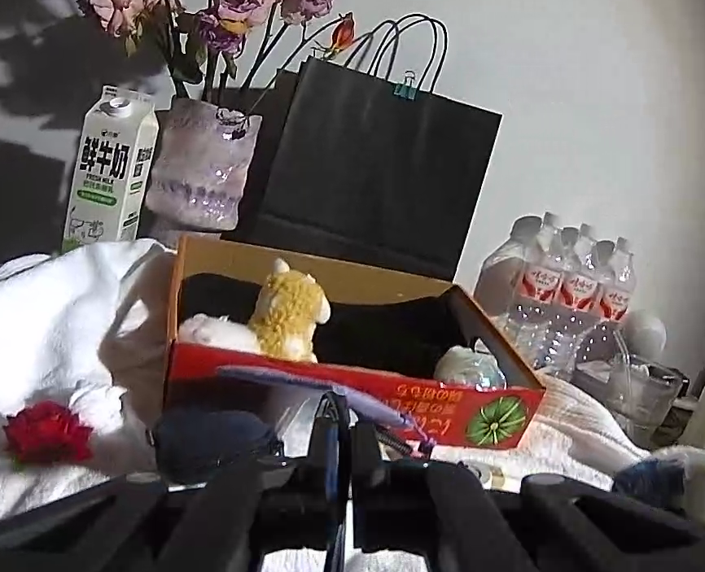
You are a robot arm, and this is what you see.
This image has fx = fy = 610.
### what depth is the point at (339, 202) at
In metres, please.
0.720m

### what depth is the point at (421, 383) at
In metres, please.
0.473m

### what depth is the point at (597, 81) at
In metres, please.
0.791m

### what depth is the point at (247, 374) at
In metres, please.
0.389m

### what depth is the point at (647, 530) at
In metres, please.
0.074m

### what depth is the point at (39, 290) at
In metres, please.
0.452m

